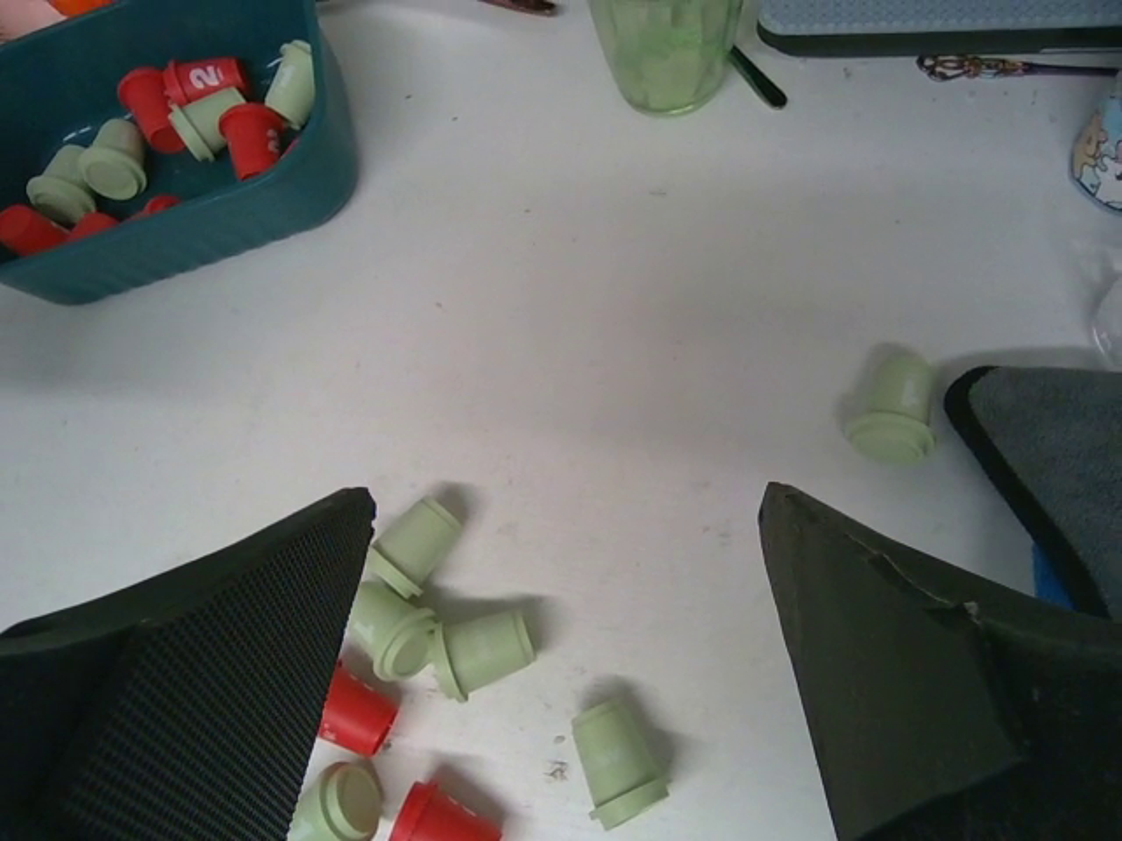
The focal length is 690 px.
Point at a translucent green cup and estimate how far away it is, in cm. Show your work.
Location: (668, 48)
Opposite edges: (605, 57), (726, 57)
Size in pixels = 726 - 605 = 121 px
Real size: about 6.2 cm
Depth = focal length * real size / size in pixels = 690 * 6.2 / 121 = 35.4 cm
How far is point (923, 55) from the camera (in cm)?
34.2
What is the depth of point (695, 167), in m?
0.374
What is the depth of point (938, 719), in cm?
7.8
